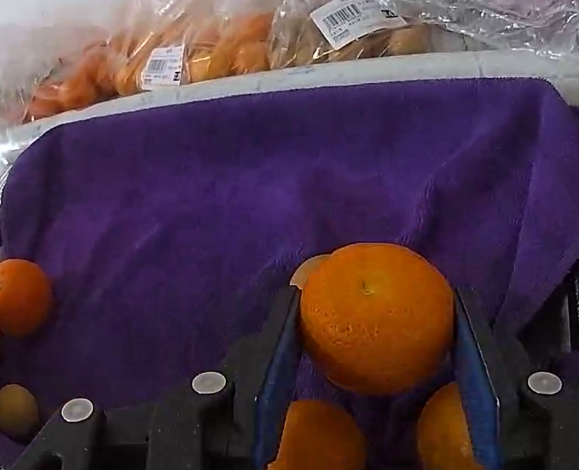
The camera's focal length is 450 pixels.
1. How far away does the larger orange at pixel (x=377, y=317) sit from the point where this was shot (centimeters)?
~10.1 centimetres
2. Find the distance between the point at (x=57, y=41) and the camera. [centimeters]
~37.3 centimetres
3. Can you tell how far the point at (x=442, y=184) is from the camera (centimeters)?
~17.3 centimetres
